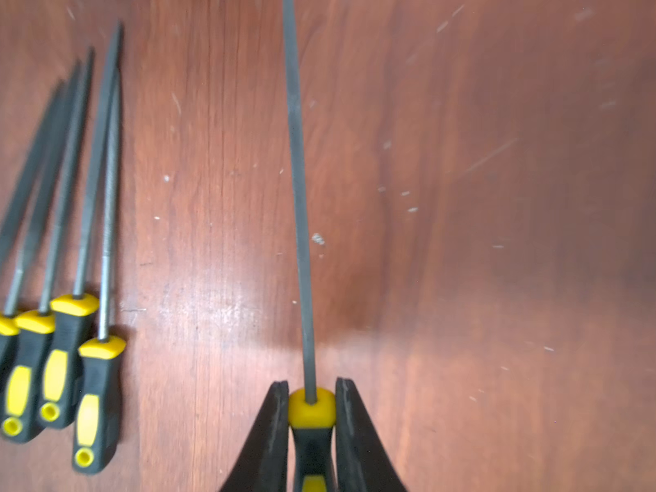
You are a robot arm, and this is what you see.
Checking pixel column 59, row 90 against pixel column 544, row 322, the one with less depth is pixel column 59, row 90.
The Euclidean distance from pixel column 270, row 192 to pixel column 640, row 54 measures 17.8 centimeters.
Measured point to point, pixel column 316, row 220 and pixel column 452, row 49 are 9.3 centimeters apart.
Along the camera's viewing axis, pixel column 270, row 192 is 12.7 centimeters out.
In this image, the depth of pixel column 640, row 54 is roughly 13.0 centimeters.
